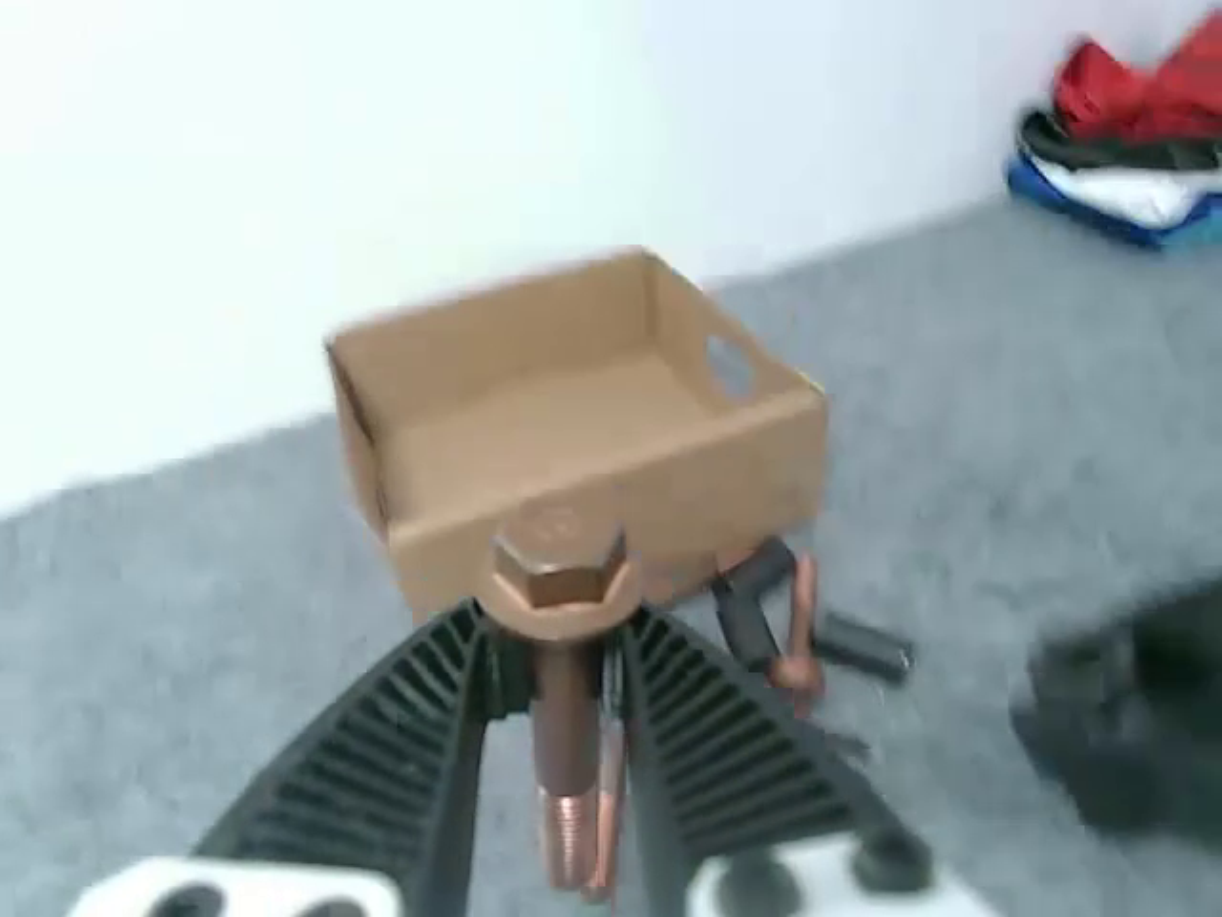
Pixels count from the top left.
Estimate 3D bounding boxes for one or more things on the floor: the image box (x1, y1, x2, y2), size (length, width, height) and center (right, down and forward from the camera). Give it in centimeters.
black cylinder: [722, 537, 796, 600], [3.2, 1.4, 1.6], [6.3, 5.1, 36.6] cm

